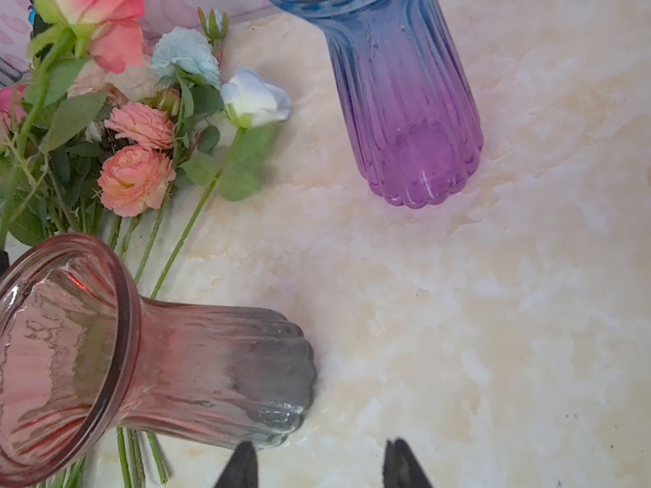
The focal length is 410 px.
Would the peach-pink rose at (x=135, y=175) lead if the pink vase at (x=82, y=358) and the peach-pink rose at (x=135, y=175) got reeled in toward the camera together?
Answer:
No
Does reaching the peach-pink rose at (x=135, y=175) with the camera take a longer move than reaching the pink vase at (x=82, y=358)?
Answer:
Yes
